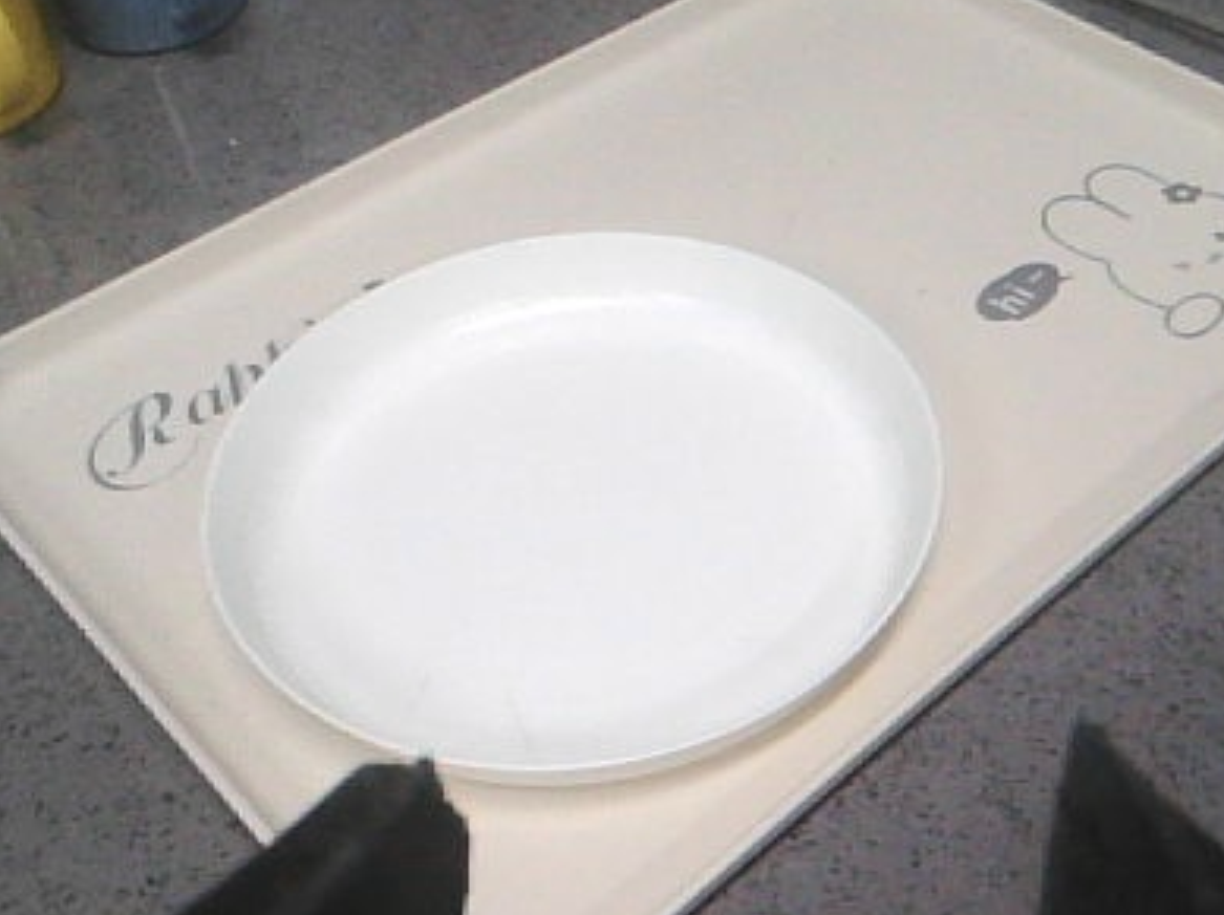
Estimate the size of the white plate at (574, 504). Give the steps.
True size ≈ 18.0 cm
Opposite edges: (206, 507), (936, 507)
Size in the image = 936 − 206 = 730 px
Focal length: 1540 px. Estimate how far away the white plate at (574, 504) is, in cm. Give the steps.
Depth = focal length × true size / size in the image = 1540 × 18.0 / 730 = 38.0 cm
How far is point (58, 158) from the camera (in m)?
0.519
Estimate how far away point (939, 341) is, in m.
0.446
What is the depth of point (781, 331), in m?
0.435
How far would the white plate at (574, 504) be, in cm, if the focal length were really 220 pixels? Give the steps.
Depth = focal length × true size / size in the image = 220 × 18.0 / 730 = 5.4 cm
